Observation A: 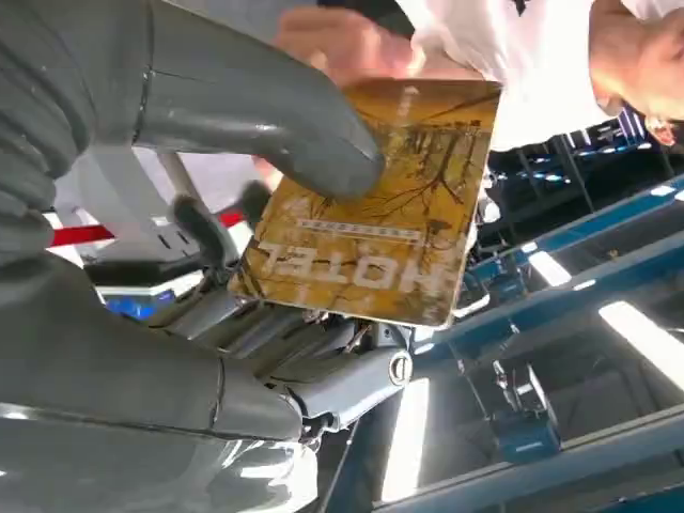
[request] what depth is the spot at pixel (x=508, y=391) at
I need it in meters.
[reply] 2.03 m.
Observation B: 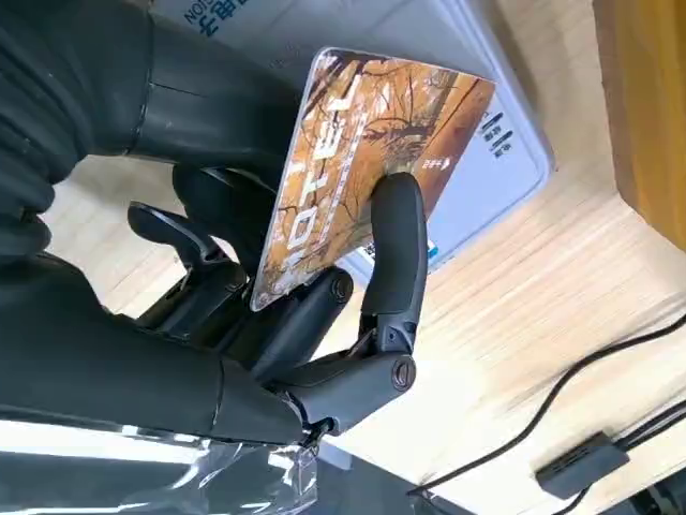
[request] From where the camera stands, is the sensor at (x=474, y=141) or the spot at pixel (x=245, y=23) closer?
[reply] The spot at pixel (x=245, y=23).
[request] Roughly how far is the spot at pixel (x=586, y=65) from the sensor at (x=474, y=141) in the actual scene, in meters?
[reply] 0.07 m.
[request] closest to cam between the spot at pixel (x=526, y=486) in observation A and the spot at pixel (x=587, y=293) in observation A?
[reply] The spot at pixel (x=526, y=486) in observation A.
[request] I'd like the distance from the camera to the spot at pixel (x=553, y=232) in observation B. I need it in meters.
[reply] 0.22 m.
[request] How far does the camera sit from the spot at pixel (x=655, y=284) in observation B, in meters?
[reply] 0.27 m.
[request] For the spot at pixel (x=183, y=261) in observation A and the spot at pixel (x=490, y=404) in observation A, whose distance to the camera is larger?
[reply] The spot at pixel (x=490, y=404) in observation A.
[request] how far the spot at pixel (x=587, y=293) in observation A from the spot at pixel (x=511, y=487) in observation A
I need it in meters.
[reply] 2.14 m.
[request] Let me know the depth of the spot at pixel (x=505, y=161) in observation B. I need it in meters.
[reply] 0.15 m.
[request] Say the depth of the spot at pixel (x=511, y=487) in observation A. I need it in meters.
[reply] 2.17 m.
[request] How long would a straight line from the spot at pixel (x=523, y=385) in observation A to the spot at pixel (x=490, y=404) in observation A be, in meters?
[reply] 0.18 m.
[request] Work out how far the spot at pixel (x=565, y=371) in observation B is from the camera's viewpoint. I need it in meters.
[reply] 0.31 m.
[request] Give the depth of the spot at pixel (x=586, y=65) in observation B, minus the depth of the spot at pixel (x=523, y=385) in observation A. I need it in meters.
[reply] -1.84 m.
